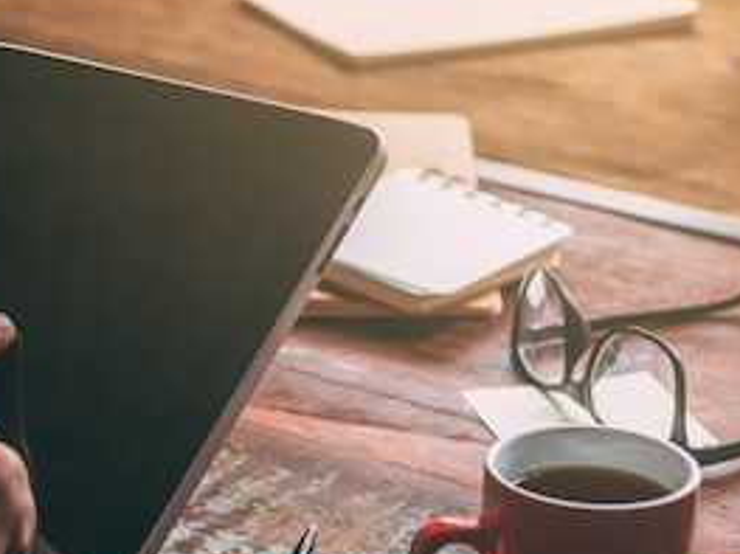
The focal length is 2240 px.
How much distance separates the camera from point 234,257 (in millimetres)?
980

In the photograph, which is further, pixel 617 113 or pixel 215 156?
pixel 617 113

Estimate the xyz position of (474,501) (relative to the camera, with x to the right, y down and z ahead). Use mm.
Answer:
(49, 108, 1085)

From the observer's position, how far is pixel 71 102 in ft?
3.50

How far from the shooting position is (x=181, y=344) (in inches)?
38.1

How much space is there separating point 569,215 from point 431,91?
265 millimetres

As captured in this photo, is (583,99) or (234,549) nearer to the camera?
(234,549)

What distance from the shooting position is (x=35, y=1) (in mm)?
1903

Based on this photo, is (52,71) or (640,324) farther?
(640,324)

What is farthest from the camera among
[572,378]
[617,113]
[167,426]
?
[617,113]

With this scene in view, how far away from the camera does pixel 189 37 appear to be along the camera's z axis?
180 centimetres

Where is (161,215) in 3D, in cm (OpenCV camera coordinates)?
(-9, -3, 101)

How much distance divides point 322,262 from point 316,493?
17 centimetres

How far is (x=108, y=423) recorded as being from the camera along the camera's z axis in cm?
95

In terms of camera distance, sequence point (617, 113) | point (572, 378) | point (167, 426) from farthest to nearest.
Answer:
point (617, 113)
point (572, 378)
point (167, 426)

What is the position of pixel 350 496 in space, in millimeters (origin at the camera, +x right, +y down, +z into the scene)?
(-10, 106, 1090)

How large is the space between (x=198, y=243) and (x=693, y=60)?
877mm

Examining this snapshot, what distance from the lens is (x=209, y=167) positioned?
39.7 inches

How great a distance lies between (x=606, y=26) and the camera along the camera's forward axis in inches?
72.0

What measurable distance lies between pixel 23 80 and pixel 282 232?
185 millimetres

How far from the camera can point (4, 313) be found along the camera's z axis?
3.26ft

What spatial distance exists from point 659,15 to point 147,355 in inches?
38.4

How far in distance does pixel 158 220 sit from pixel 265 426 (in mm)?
189
